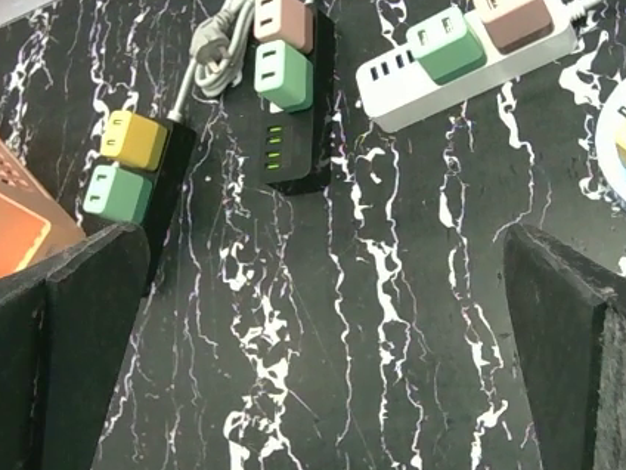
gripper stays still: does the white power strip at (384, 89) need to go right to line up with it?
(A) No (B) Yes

(A) No

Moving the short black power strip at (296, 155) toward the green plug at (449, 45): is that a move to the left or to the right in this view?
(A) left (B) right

(B) right

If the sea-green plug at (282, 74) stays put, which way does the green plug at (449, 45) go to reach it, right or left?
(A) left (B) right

(A) left

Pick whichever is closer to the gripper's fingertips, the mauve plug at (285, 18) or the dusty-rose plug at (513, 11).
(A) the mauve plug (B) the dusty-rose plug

(B) the dusty-rose plug

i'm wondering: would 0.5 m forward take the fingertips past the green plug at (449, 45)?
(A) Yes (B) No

(A) Yes

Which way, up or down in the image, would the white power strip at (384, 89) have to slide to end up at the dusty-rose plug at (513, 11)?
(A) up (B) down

(A) up

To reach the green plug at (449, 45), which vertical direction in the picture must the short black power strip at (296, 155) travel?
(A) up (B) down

(A) up

